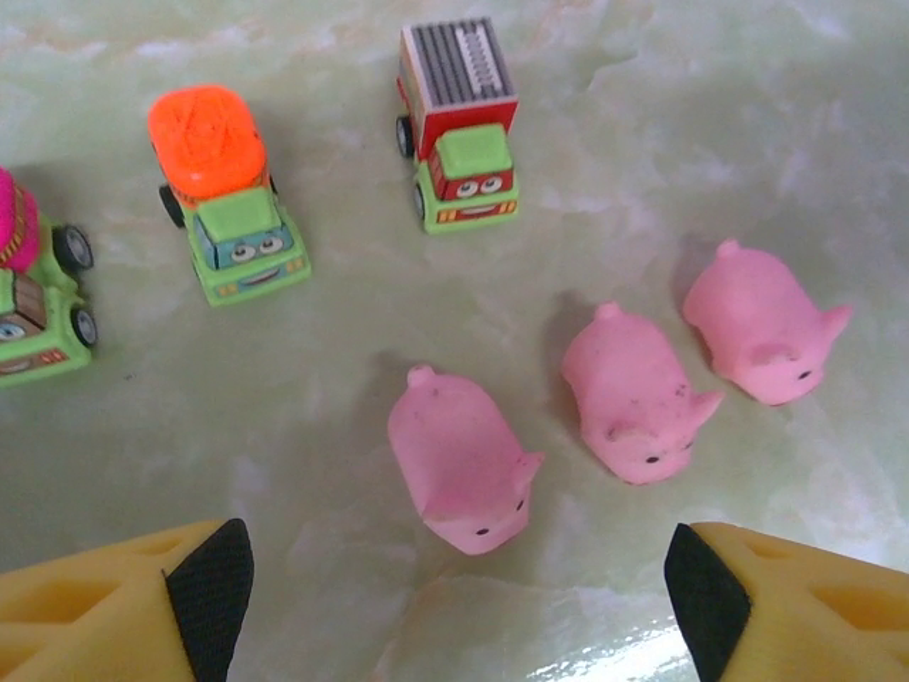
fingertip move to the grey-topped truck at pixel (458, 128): Left by 0.2 centimetres; up by 4.9 centimetres; forward by 9.3 centimetres.
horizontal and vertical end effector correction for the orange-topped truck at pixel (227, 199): Left by 5.9 centimetres; up by 3.6 centimetres.
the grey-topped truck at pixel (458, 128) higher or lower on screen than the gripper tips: Higher.
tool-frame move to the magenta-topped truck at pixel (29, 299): Left by 10.4 centimetres; up by 1.7 centimetres; forward by 5.0 centimetres.
